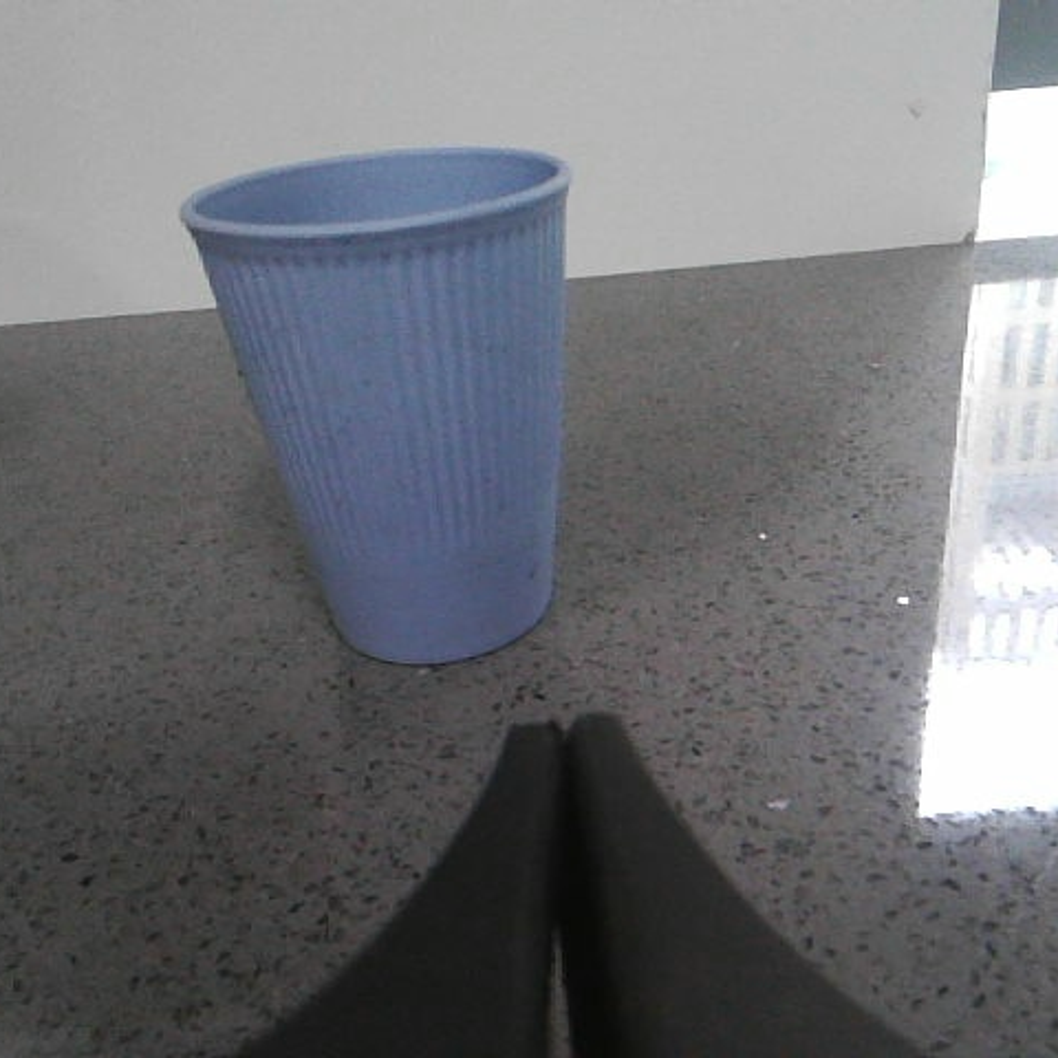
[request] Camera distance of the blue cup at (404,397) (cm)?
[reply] 21.8 centimetres
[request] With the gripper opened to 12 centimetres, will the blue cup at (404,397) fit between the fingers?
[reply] Yes
